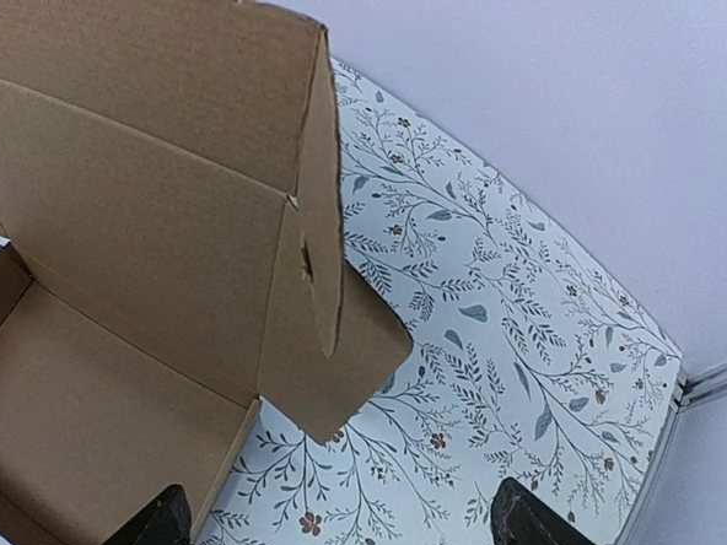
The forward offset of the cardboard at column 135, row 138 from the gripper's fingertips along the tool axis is 0.077 m.
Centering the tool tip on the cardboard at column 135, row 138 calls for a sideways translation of 0.071 m left.
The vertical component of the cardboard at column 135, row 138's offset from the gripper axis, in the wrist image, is 0.082 m up.
